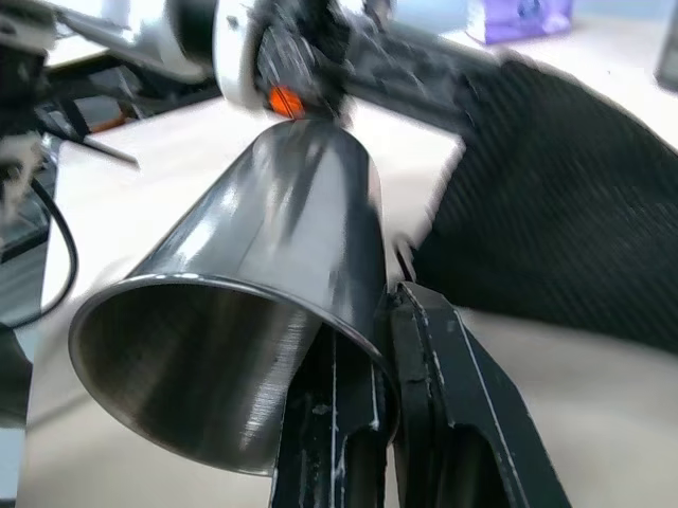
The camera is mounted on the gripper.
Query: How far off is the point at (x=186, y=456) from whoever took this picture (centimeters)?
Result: Maybe 9cm.
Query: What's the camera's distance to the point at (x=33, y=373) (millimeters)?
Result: It's roughly 225mm from the lens.
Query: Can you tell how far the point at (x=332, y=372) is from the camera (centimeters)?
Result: 6cm.
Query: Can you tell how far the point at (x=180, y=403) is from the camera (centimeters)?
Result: Looks like 9cm.
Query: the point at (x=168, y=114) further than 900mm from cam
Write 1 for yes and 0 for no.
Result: 0
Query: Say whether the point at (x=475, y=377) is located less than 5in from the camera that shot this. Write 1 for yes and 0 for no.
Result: 1
